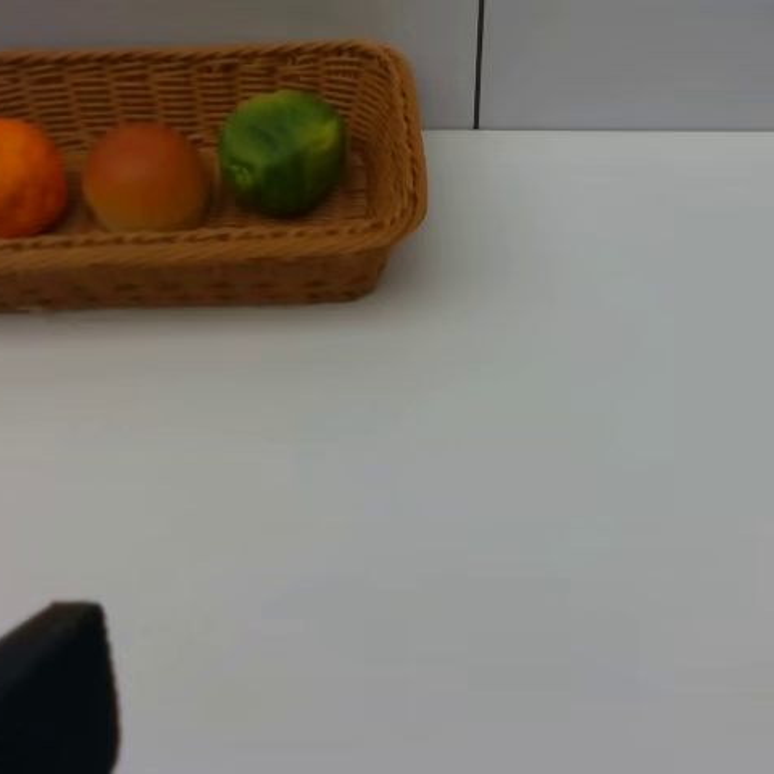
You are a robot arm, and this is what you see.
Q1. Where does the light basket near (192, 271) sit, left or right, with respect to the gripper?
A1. left

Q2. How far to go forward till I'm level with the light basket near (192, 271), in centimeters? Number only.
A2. 38.2

